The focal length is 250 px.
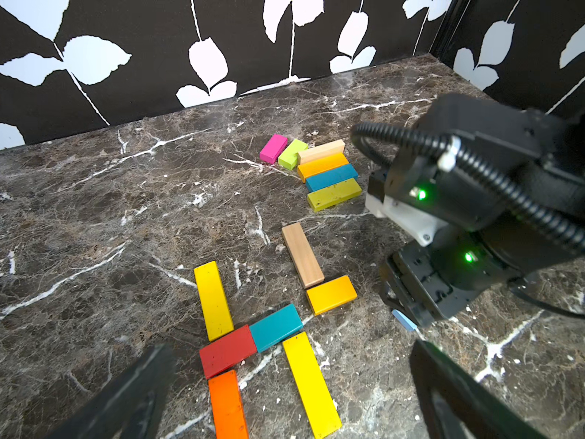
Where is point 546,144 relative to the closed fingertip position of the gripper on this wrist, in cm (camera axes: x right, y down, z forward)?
(13.7, -8.6, 3.7)

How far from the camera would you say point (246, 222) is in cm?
38.7

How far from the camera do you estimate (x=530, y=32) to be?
54.6 cm

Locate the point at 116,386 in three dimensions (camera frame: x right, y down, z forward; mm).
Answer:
(-51, 45, 71)

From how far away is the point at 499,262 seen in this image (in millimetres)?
174

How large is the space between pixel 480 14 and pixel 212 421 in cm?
95.6

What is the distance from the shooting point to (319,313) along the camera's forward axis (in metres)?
0.312

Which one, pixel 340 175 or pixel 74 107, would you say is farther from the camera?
pixel 74 107

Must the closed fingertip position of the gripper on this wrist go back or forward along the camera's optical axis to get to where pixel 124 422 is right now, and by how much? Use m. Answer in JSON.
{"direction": "back", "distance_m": 0.025}

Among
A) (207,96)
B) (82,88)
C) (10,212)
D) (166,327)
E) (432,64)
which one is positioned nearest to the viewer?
(166,327)

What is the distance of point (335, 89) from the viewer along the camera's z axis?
592mm

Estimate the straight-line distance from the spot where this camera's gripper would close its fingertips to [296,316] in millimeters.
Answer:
215

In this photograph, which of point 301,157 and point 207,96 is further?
point 207,96

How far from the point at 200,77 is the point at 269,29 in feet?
0.583

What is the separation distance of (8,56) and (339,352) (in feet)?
2.169

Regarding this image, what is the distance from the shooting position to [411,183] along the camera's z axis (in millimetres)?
147

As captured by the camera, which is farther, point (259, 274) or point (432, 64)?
point (432, 64)

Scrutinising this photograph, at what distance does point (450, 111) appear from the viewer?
0.445 ft

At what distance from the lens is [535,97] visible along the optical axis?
0.576 m

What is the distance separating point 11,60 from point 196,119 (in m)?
0.294

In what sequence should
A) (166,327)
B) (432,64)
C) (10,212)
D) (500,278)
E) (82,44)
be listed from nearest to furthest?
(500,278), (166,327), (10,212), (82,44), (432,64)

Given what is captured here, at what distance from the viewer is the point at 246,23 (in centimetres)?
49.5

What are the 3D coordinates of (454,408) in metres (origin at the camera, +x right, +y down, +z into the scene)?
(0.047, 0.052, 0.074)

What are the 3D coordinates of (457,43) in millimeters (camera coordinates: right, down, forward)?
(464, -464, 689)

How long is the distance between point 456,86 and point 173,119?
26.79 inches

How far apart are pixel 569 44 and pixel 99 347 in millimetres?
947

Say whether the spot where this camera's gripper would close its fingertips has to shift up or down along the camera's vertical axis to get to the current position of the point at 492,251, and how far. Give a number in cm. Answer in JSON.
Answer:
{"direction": "up", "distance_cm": 2.8}
